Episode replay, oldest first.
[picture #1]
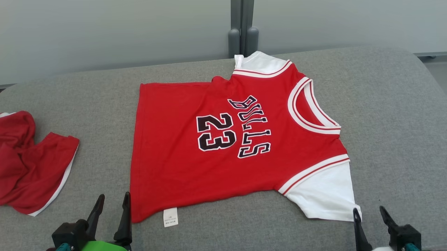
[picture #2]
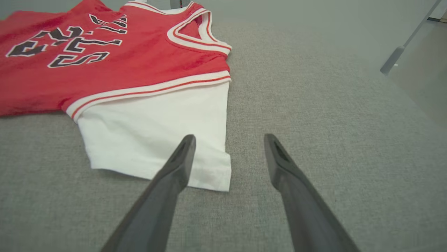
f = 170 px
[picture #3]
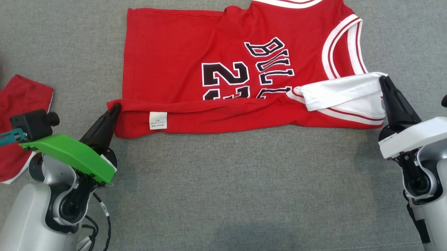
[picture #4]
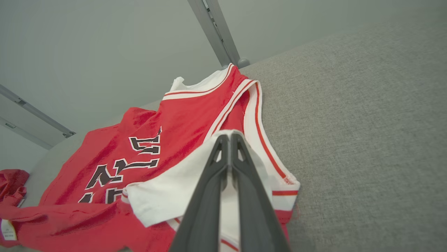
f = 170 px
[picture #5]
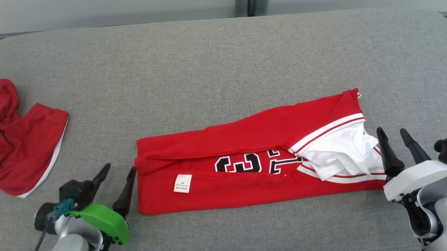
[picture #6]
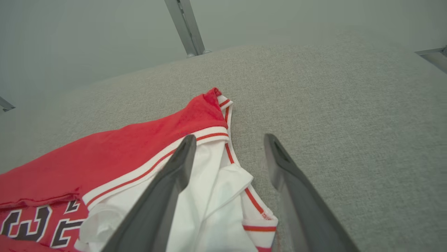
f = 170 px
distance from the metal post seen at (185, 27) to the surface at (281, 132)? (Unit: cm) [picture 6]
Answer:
55.9 cm or so.
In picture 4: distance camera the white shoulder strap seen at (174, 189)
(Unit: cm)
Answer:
14.3 cm or so.
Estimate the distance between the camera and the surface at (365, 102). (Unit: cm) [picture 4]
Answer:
15.9 cm or so.
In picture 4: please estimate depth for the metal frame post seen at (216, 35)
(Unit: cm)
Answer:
The metal frame post seen at (216, 35) sits about 53.8 cm away.
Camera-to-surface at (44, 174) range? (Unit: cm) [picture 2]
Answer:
12.7 cm, roughly.
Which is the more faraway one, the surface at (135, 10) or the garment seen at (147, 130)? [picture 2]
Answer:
The surface at (135, 10), it's more distant.
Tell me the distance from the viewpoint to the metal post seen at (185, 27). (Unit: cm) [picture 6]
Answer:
About 58.1 cm.
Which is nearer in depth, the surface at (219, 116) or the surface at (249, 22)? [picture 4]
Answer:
The surface at (219, 116), by the look of it.
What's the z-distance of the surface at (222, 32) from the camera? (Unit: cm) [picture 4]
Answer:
It's roughly 53.1 cm from the lens.
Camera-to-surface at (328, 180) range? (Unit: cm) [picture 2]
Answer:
Roughly 14.6 cm from the viewpoint.
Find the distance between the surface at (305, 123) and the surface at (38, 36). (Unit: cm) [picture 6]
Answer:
I get 90.0 cm.
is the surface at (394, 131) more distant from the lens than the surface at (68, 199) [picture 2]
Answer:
yes
